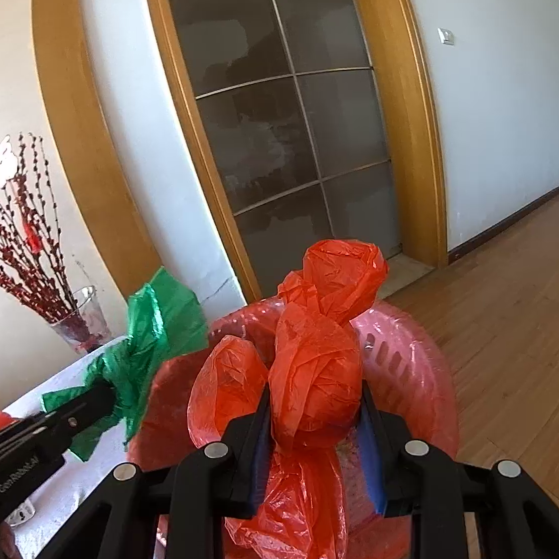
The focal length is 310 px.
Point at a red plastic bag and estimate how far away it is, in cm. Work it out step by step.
Pixel: (316, 373)
Edge pixels: (269, 379), (361, 374)
Size in the image = √((361 − 269)² + (379 − 374)²) = 92 px
Actual size ≈ 3.2 cm
Depth = focal length × actual size / size in the image = 310 × 3.2 / 92 = 10.8 cm
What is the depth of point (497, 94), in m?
1.22
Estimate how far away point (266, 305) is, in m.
0.34
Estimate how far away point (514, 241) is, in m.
1.63
